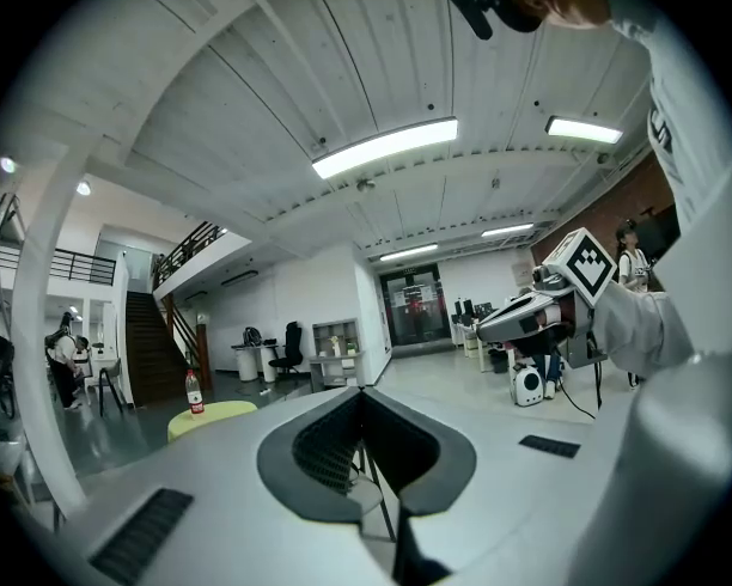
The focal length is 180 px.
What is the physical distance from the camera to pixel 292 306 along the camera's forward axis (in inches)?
142.38

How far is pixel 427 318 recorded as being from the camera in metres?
4.93

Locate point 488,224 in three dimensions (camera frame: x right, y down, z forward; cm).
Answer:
(274.2, -155.5, 346.4)

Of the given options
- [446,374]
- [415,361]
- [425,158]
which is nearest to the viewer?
[425,158]

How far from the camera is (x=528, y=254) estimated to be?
441.8 cm

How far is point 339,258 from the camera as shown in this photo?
3.44m

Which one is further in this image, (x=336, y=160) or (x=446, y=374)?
(x=446, y=374)

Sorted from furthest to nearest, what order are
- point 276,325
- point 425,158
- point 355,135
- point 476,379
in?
point 276,325, point 476,379, point 425,158, point 355,135

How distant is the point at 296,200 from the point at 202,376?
3.61 metres

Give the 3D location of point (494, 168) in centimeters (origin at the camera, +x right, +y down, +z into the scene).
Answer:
(158.5, -155.4, 169.6)

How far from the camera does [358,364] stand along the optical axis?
3022 millimetres

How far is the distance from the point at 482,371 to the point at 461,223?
297.0cm

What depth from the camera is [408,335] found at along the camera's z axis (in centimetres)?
502.2

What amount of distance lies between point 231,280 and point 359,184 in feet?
11.39

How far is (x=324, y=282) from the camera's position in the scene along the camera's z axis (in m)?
3.46

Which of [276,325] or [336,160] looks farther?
[276,325]

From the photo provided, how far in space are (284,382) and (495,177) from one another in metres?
4.98

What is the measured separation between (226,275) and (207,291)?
1.54 m

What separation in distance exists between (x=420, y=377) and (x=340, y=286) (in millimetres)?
2315

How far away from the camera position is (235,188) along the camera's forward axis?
1643 mm

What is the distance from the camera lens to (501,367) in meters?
2.39

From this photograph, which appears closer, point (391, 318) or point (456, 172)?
point (456, 172)

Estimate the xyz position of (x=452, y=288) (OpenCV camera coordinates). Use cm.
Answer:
(249.8, -12.8, 490.7)
